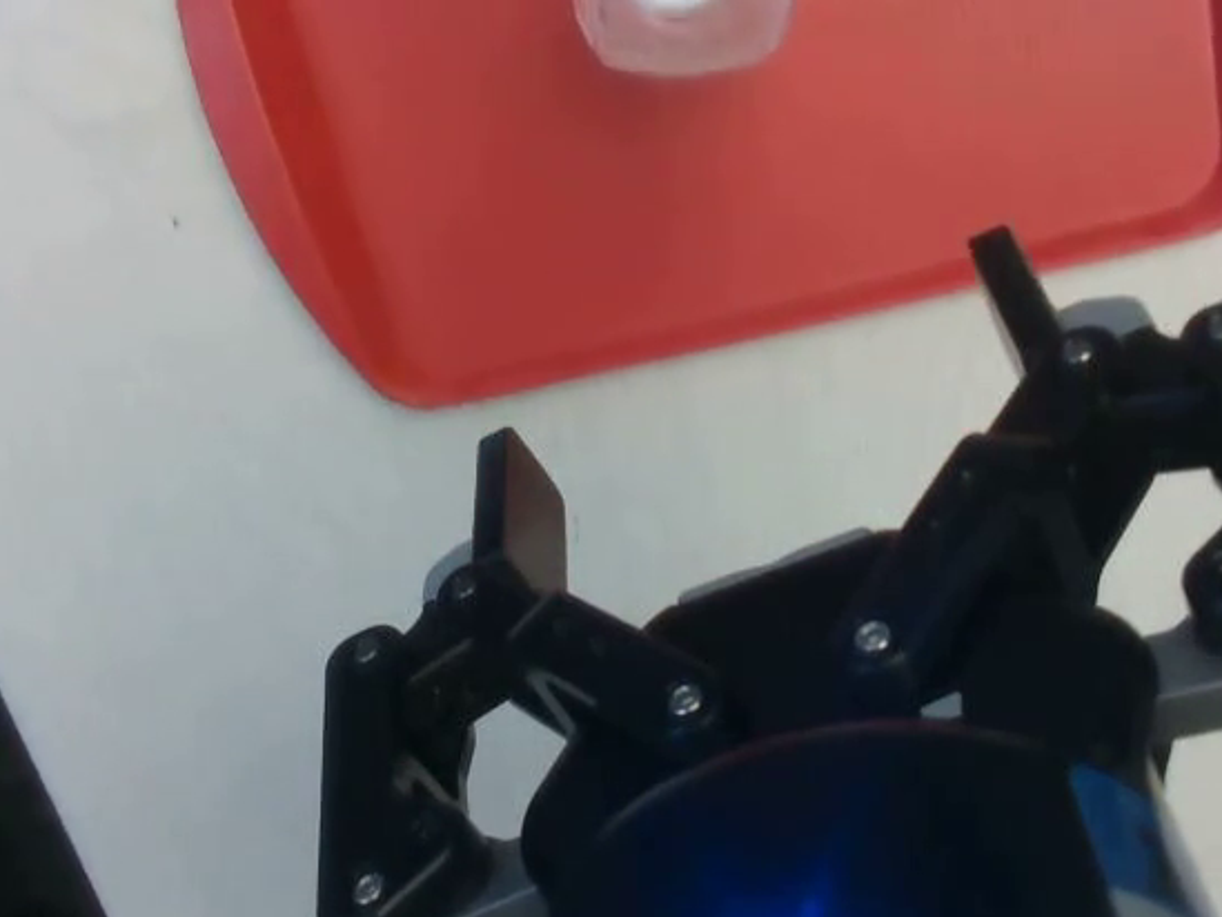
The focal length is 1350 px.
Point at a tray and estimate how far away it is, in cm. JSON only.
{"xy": [497, 212], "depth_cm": 53.2}
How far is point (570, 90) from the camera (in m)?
0.51
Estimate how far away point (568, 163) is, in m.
0.52
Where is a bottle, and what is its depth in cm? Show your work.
Pixel: (675, 38)
Edge pixels: (586, 37), (782, 37)
Size in pixels = 782 - 586 = 196 px
Real size ≈ 5.2 cm
Distance = focal length × real size / size in pixels = 1350 × 5.2 / 196 = 35.8 cm
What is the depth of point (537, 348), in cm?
54.9
